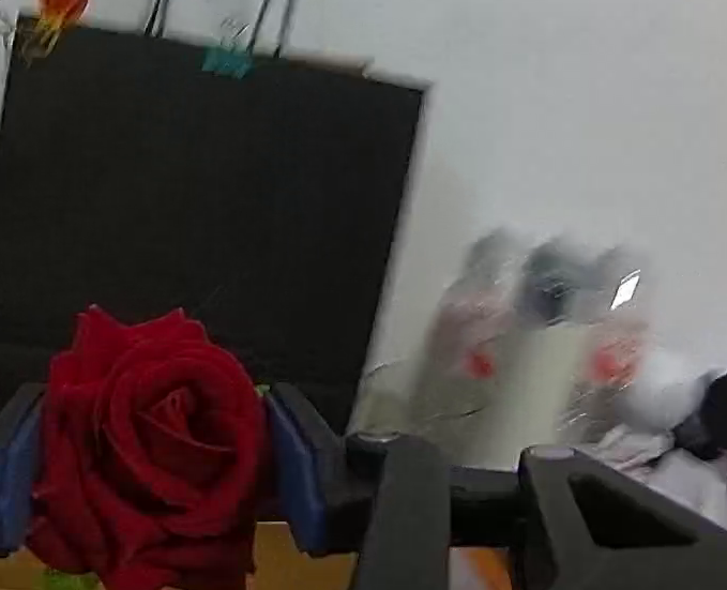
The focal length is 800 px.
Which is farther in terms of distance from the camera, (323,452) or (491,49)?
(491,49)

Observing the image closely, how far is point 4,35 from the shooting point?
459 mm

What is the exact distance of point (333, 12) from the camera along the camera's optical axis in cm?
53.3

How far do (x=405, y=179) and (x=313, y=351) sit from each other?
12.0cm

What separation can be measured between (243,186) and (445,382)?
258 mm

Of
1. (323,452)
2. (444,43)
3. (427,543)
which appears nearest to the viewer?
(427,543)

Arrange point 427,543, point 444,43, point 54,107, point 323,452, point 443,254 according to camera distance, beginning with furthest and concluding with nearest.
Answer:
1. point 443,254
2. point 444,43
3. point 54,107
4. point 323,452
5. point 427,543

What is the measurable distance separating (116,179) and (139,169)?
0.015m

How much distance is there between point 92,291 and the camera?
44.9 cm

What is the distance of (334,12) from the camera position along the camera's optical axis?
53.4 cm

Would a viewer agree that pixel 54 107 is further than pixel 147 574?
Yes

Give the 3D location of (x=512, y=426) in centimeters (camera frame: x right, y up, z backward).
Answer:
(10.8, -9.3, -56.0)

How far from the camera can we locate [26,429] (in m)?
0.113

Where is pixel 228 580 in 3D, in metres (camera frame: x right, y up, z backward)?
(-0.020, -0.048, -0.126)

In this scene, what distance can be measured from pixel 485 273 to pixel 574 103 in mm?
154

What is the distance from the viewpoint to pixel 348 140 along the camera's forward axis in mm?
461

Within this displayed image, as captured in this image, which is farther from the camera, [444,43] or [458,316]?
[458,316]

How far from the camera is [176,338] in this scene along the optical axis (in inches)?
5.37

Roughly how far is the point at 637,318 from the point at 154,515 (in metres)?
0.627

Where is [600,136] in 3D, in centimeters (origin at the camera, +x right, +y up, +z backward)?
(20.2, 12.5, -64.0)

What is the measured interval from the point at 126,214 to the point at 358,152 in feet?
0.458

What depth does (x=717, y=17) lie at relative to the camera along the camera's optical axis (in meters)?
0.641

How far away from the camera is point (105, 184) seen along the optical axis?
432mm
